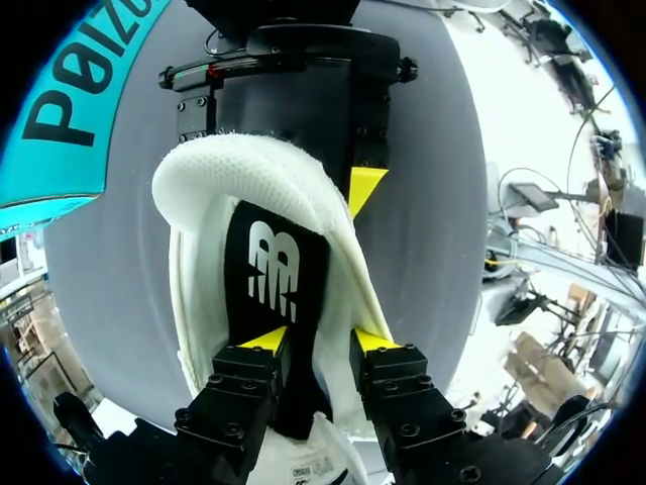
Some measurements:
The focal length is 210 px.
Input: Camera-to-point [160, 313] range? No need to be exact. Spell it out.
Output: sixteen centimetres
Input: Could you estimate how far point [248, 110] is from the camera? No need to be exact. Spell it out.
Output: thirteen centimetres
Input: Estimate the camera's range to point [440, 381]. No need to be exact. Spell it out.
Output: twenty centimetres
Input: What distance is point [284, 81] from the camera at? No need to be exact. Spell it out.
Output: thirteen centimetres
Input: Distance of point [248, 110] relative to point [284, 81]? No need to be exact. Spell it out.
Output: four centimetres
